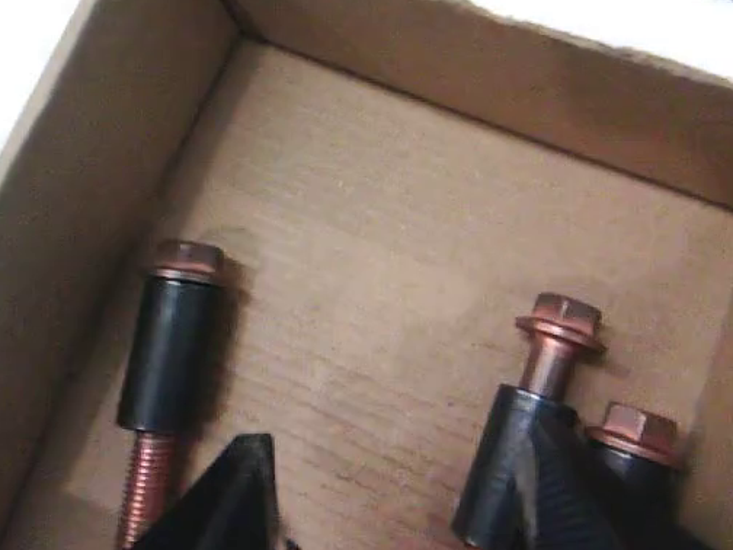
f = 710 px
Operator: Tell me if the point at 496,512 is nearer to the camera than 0.06 m. Answer in JSON.
Robot: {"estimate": false}
Operator: How far away does the point at 92,293 sit from the point where this was shot, in metres? Answer in JSON.
Robot: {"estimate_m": 0.167}
Operator: Straight-line distance, the point at 215,258 to the cardboard box located at 361,61, in metres? Answer in JSON.
Robot: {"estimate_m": 0.056}
Operator: From where this photo was taken, how far away is the cardboard box located at 361,61, in metres? Answer in JSON.
Robot: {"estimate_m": 0.164}
Operator: please estimate depth for the point at 588,303
Use metres. Answer in JSON.
Robot: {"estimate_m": 0.162}
Operator: Tell me the distance from the viewpoint to the point at 594,256. Use metres. Answer in JSON.
Robot: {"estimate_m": 0.163}
Operator: Estimate depth: the point at 391,374. Use metres. Answer in JSON.
Robot: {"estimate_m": 0.165}
Operator: From the camera, how far is the point at 290,544, in metres? Answer in JSON.
Robot: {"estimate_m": 0.162}
